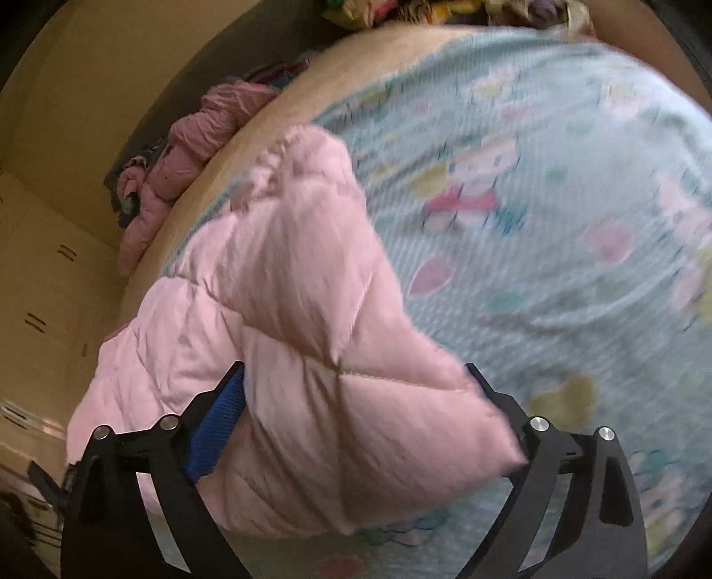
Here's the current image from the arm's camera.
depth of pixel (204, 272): 0.16 meters
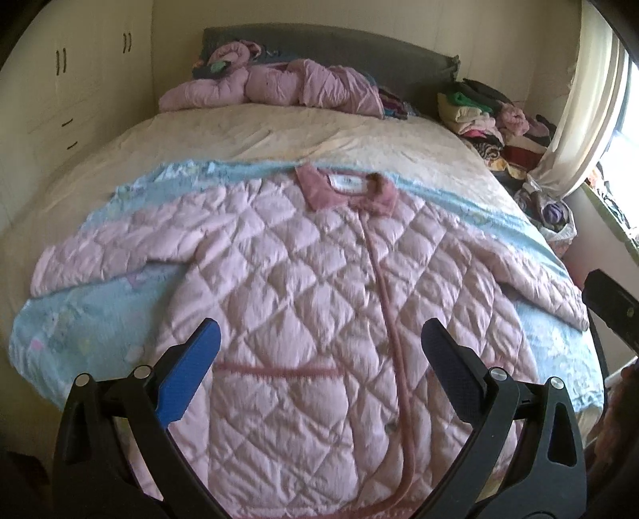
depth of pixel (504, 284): 0.40 meters
